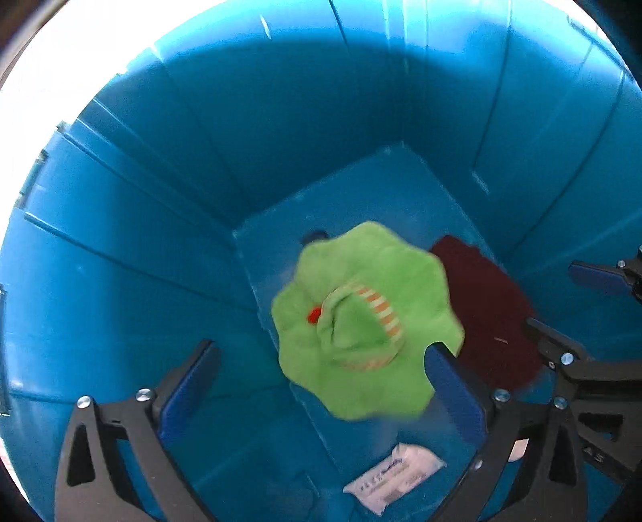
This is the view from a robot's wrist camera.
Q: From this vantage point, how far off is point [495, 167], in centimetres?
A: 18.2 centimetres
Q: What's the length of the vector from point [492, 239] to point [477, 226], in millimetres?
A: 28 millimetres
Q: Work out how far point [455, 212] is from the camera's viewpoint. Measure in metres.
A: 0.276 metres
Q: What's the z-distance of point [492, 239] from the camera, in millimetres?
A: 240 millimetres
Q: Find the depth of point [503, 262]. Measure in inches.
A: 9.4 inches
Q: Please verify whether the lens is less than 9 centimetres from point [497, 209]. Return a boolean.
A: false
